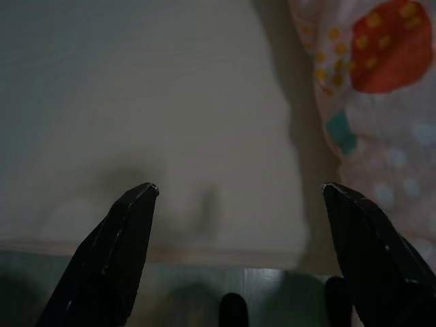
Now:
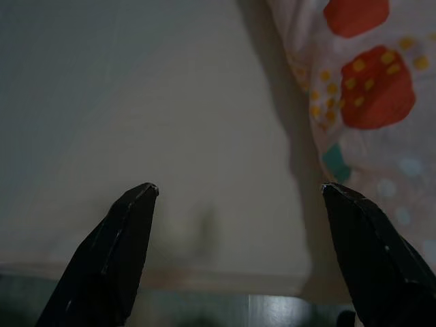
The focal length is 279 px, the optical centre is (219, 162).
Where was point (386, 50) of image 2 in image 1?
[407, 2]
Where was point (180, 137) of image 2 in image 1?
[175, 104]
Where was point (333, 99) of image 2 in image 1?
[341, 60]
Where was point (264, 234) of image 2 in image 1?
[262, 206]
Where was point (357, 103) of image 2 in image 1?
[368, 65]
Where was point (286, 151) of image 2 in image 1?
[287, 119]
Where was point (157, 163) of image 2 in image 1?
[151, 131]
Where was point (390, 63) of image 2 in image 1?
[410, 17]
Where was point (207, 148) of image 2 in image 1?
[203, 115]
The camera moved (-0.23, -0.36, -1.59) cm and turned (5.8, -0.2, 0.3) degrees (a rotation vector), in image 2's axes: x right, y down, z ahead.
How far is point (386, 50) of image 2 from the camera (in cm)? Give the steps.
In image 1: (407, 2)
Lens distortion: small
Without the rotation = (407, 2) rotated by (-5.8, 0.2, -0.3) degrees = (398, 36)
Disparity in y = 36 - 50 = -14 px
Pixels from centre = 36 - 162 = -126 px
Depth = (focal length × move down - pixels from centre × move ahead) / disparity = (279 × (-0.36) - (-126) × (-1.59)) / (-14) = (-100.44 - 200.34) / (-14) = -300.78 / (-14) = 21.5 cm
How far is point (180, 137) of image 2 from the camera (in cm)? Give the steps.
In image 1: (175, 104)
Lens distortion: small
Without the rotation = (175, 104) rotated by (-5.8, 0.2, -0.3) degrees = (176, 133)
Disparity in x = 176 - 180 = -4 px, too small to triangulate
Depth by eye ≈ 34.5 cm
